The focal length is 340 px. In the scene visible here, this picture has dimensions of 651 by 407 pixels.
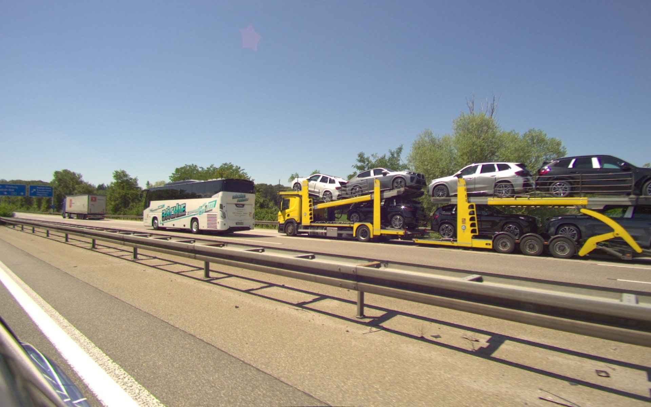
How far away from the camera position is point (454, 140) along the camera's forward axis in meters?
30.9

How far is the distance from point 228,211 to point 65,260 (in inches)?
395

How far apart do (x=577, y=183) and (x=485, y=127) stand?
1649cm

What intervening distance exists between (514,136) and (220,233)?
21.6 m

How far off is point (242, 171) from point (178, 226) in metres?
32.8

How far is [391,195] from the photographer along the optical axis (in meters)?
17.4

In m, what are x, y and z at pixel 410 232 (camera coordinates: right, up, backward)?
(4.41, -1.43, -16.50)

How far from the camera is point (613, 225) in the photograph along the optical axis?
11830mm

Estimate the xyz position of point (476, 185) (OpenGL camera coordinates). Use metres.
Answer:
(6.85, 0.72, -14.88)

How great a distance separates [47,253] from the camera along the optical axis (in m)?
11.3

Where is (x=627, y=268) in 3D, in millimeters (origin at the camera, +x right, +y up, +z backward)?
(9087, -1893, -10008)

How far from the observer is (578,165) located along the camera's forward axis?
12.7 metres

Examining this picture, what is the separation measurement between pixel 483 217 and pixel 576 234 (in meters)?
3.26

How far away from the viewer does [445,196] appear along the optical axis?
58.2ft

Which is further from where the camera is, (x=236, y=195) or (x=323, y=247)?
(x=236, y=195)

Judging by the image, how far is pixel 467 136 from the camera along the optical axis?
27615 mm

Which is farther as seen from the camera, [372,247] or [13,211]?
[13,211]

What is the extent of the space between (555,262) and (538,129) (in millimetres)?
16228

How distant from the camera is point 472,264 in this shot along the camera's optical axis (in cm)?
1015

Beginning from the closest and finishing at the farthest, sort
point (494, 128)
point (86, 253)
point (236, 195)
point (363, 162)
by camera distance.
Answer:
point (86, 253), point (236, 195), point (494, 128), point (363, 162)

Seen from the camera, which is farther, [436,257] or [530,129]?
[530,129]

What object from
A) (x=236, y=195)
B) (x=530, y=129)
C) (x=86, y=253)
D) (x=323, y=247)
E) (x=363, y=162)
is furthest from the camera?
(x=363, y=162)

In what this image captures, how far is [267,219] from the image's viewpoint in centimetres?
1929
